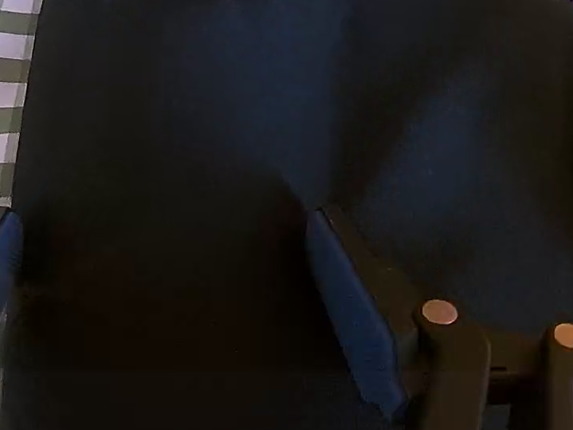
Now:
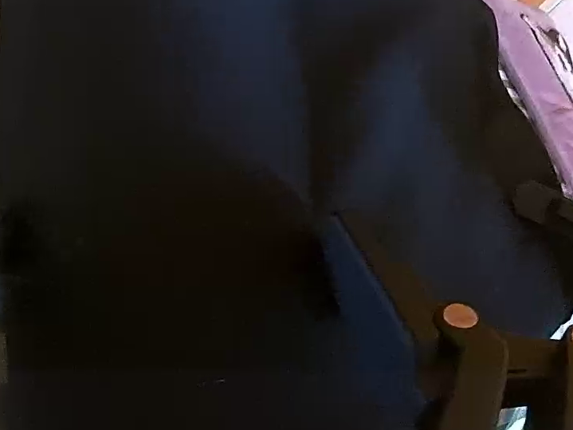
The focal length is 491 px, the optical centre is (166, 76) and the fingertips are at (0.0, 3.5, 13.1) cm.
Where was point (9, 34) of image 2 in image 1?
[38, 82]
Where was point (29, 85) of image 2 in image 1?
[53, 128]
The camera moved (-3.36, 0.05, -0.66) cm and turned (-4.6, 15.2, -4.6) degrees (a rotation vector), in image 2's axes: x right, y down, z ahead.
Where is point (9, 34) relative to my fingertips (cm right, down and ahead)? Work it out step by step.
In image 1: (38, 82)
Lens distortion: small
With the camera's turn undone = (38, 82) rotated by (4.6, -15.2, 4.6) degrees = (-114, 24)
Shift in x = -114 - 9 = -123 px
Pixels from centre = -114 - 166 = -280 px
Depth = (focal length * move right - pixels from centre * move ahead) / shift = (491 * (-3.36) - (-280) * (-0.66)) / (-123) = (-1649.76 - 184.8) / (-123) = -1834.56 / (-123) = 14.9 cm
Right of the camera: about -5.0 cm
Down from the camera: about -1.3 cm
Offset = (right, down, depth) - fingertips = (-5.0, -1.3, 14.9) - (0.0, 3.5, 13.1) = (-5.0, -4.8, 1.8) cm
Would the fingertips close on that exact spot? no
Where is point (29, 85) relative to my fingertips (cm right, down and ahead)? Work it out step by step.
In image 1: (53, 128)
Lens distortion: small
With the camera's turn undone = (53, 128) rotated by (4.6, -15.2, 4.6) degrees = (-99, 76)
Shift in x = -99 - 29 = -128 px
Pixels from centre = -99 - 166 = -265 px
Depth = (focal length * move right - pixels from centre * move ahead) / shift = (491 * (-3.36) - (-265) * (-0.66)) / (-128) = (-1649.76 - 174.9) / (-128) = -1824.66 / (-128) = 14.3 cm
Right of the camera = (x - centre x) * depth / focal length = (29 - 166) * 14.3 / 491 = -4.0 cm
Down from the camera = (y - centre y) * depth / focal length = (85 - 76) * 14.3 / 491 = 0.3 cm
Offset = (right, down, depth) - fingertips = (-4.0, 0.3, 14.3) - (0.0, 3.5, 13.1) = (-4.0, -3.2, 1.2) cm
Would the fingertips close on that exact spot? no
